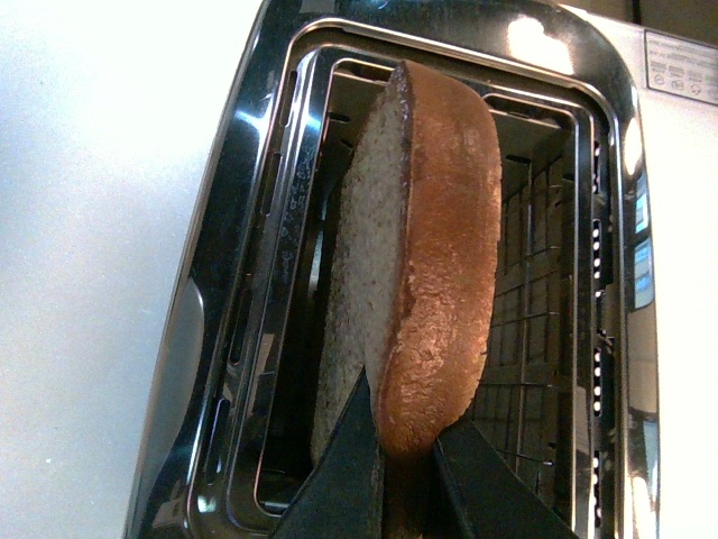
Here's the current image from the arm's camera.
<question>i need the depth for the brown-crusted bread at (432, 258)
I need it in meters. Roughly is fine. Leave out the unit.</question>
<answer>0.07</answer>
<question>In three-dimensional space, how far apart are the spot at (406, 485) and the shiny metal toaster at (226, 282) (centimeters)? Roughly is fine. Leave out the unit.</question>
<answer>8</answer>
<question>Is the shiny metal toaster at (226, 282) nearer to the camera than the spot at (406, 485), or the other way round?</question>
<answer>spot at (406, 485)</answer>
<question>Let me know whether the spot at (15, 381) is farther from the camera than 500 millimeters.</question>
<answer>No.</answer>
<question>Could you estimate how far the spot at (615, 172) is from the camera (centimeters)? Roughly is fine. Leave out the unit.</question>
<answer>16</answer>
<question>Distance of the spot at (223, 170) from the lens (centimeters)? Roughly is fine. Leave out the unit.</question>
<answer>14</answer>
